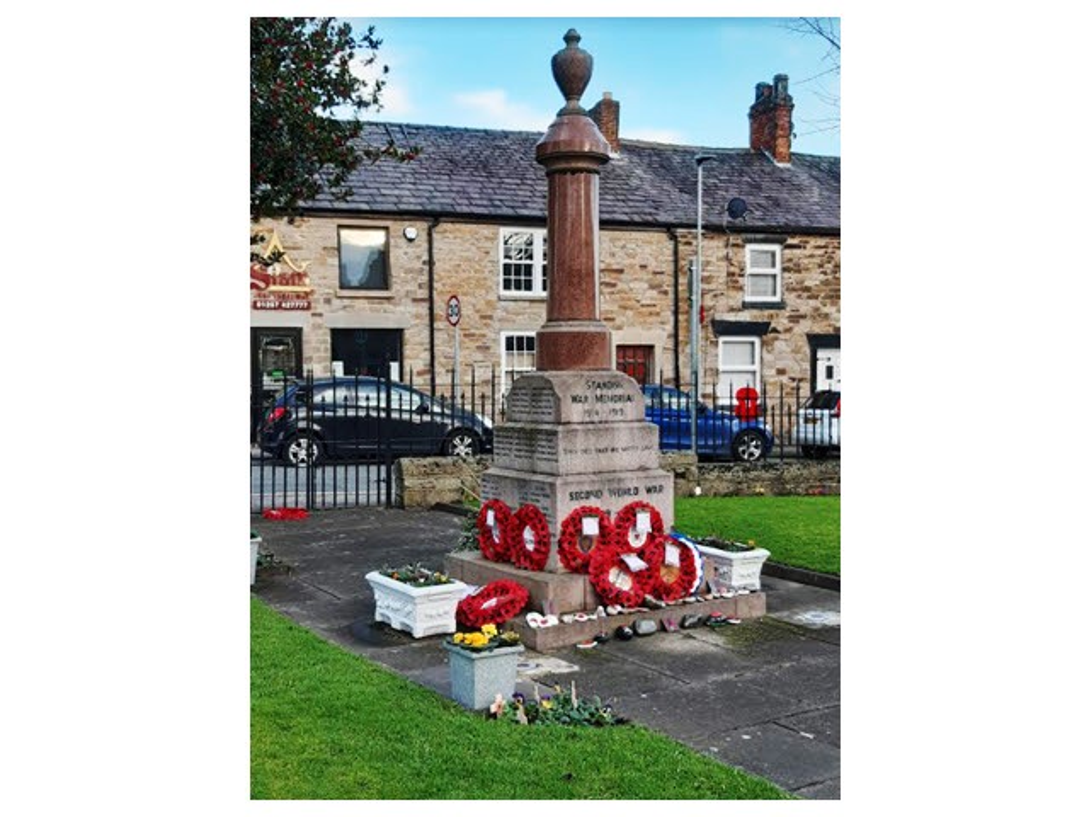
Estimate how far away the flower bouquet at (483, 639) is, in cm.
595.3
